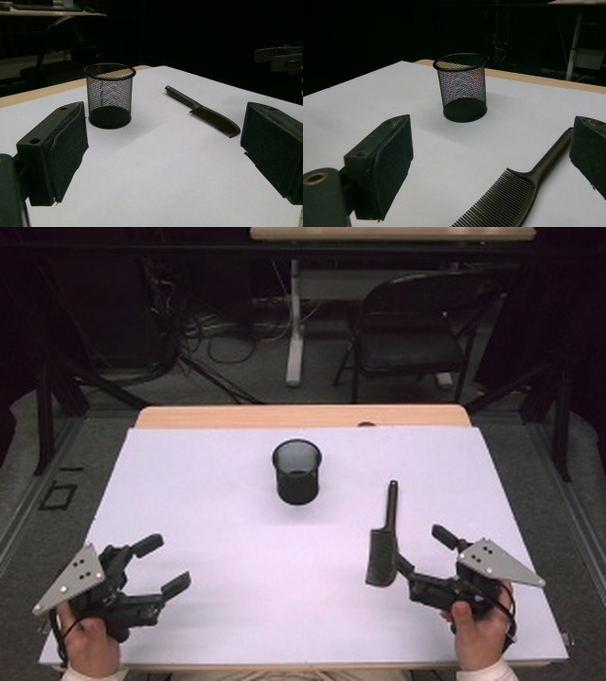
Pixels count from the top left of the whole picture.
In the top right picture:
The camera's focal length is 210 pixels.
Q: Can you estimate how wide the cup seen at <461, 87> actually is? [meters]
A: About 0.075 m.
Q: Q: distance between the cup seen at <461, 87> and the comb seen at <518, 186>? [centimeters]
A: ~17.2 cm
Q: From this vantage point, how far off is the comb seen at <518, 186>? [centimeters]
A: Close to 22.8 cm.
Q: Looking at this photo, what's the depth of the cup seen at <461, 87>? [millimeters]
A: 327 mm or so.
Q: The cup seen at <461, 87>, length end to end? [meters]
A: Looks like 0.126 m.
